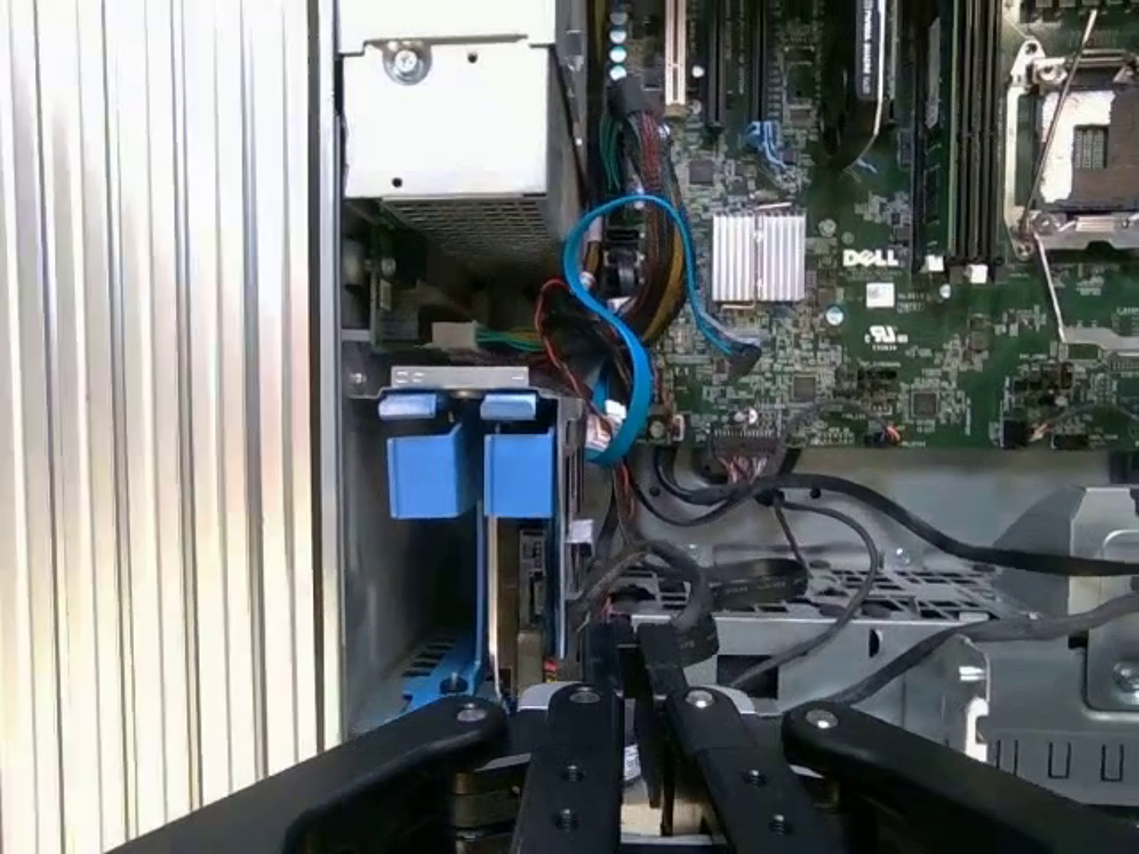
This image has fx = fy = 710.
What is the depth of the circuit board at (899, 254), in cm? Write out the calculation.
Actual size ≈ 18.2 cm
Edges: (896, 426), (905, 39)
Size in the image = sqrt((905 - 896)^2 + (426 - 39)^2) = 387 px
Depth = focal length * actual size / size in the image = 710 * 18.2 / 387 = 33.4 cm
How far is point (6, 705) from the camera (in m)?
0.416
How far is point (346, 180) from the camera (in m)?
0.212
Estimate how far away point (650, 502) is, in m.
0.364
